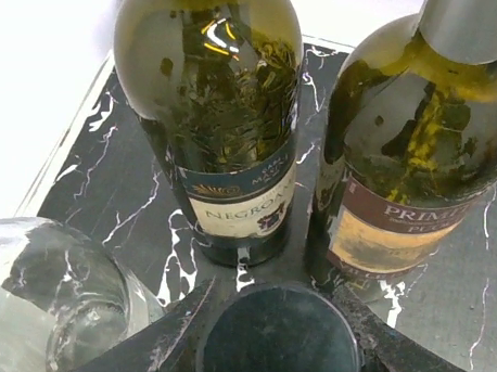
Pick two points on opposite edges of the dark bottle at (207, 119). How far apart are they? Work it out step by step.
Physical size ≈ 6.3 cm
Edge pixels: (140, 119), (295, 119)
Apparent size = 295 - 140 = 155 px
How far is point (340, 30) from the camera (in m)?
0.419
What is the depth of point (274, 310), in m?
0.097
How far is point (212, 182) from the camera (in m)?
0.212
